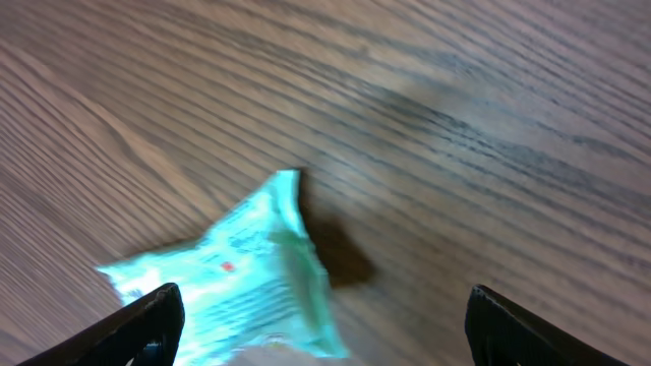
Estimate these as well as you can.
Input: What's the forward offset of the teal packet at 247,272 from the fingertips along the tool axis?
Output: 4.5 centimeters
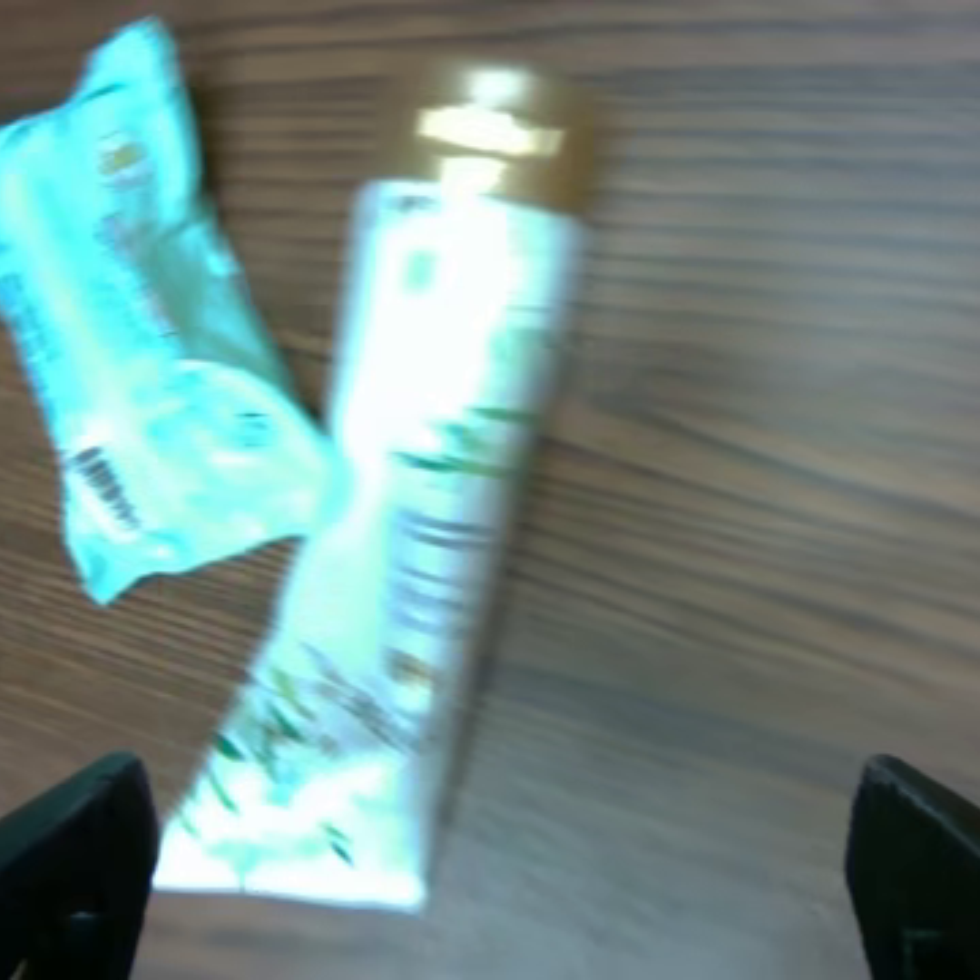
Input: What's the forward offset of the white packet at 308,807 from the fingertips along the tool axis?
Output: 8.7 centimeters
